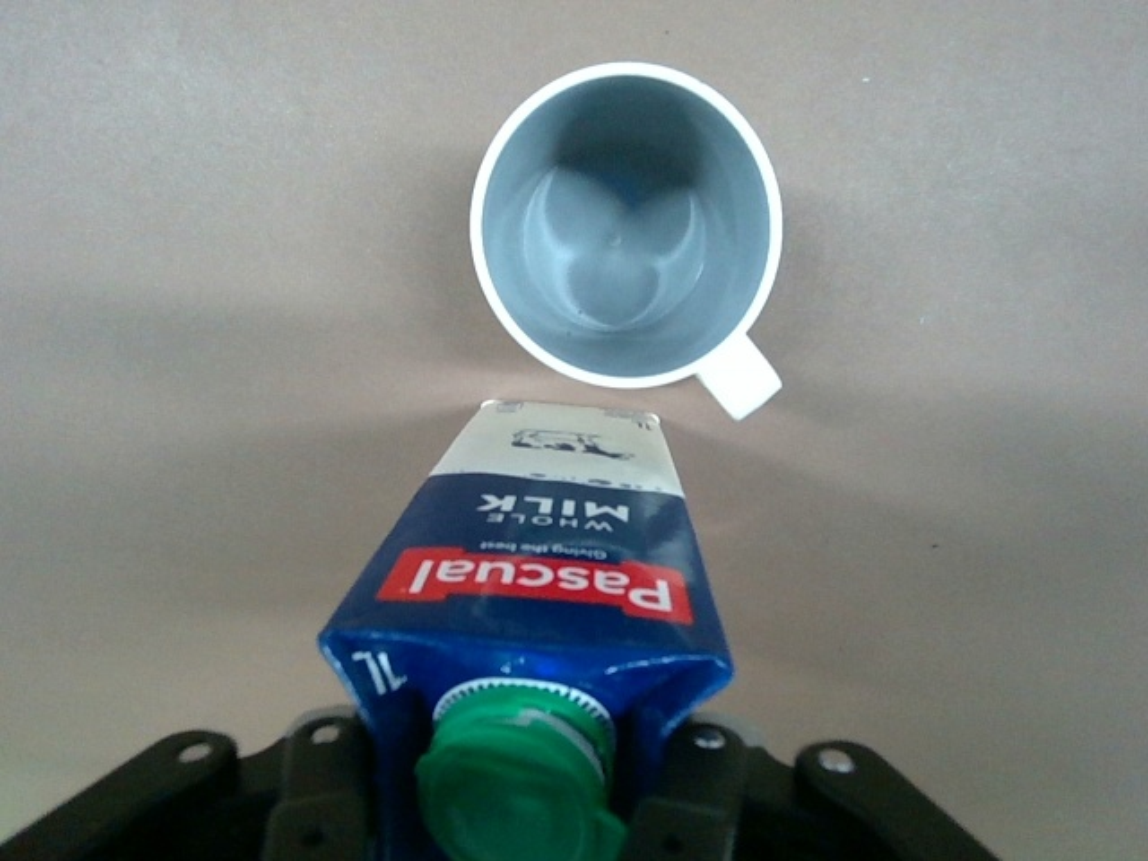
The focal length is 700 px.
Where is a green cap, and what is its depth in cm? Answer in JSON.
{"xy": [521, 788], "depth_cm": 11.0}
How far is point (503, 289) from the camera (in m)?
0.199
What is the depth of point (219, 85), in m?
0.261
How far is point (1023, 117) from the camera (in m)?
0.258
